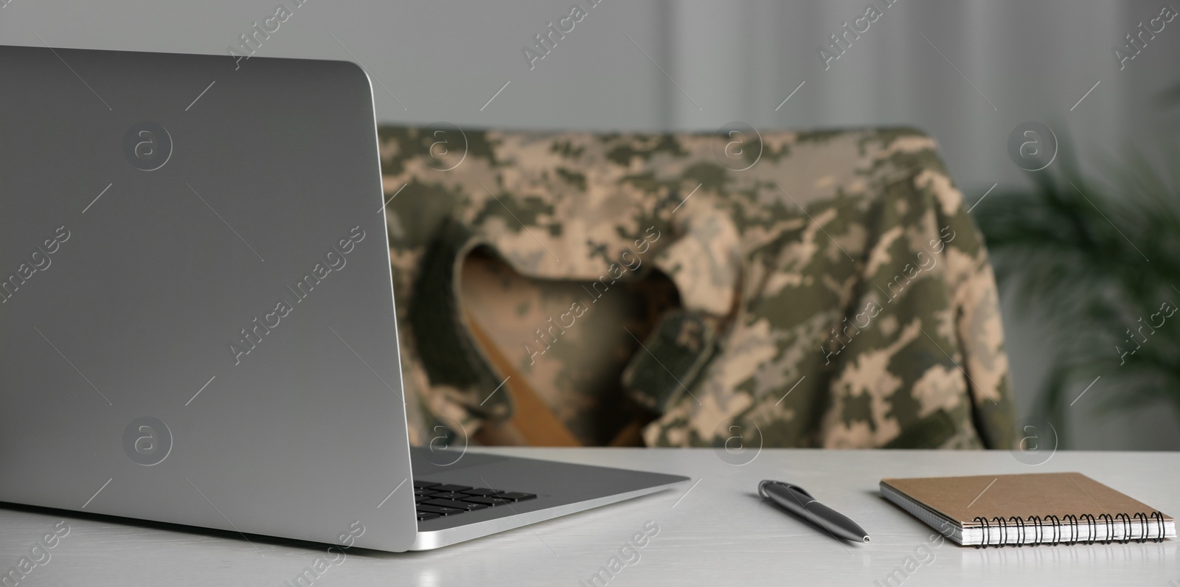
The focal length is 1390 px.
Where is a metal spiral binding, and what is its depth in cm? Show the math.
Pixel: (1069, 523)
Opposite edges: (984, 533), (1164, 526)
Apparent span = sqrt((1164 - 984)^2 + (533 - 526)^2) = 180 px
Actual span: about 7.8 cm
Distance from the camera = focal length * actual span / apparent span = 1390 * 7.8 / 180 = 60.2 cm
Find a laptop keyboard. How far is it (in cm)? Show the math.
Pixel: (459, 498)
Opposite edges: (414, 500), (536, 496)
Apparent span = sqrt((536 - 414)^2 + (500 - 496)^2) = 122 px
Actual span: about 5.7 cm
Distance from the camera = focal length * actual span / apparent span = 1390 * 5.7 / 122 = 64.9 cm
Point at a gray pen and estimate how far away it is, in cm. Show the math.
Pixel: (811, 509)
Opposite edges: (759, 484), (867, 540)
Apparent span = sqrt((867 - 759)^2 + (540 - 484)^2) = 122 px
Actual span: about 5.7 cm
Distance from the camera = focal length * actual span / apparent span = 1390 * 5.7 / 122 = 64.9 cm
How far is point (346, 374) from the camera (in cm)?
54.2
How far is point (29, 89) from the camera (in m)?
0.586
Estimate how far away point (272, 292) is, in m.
0.547
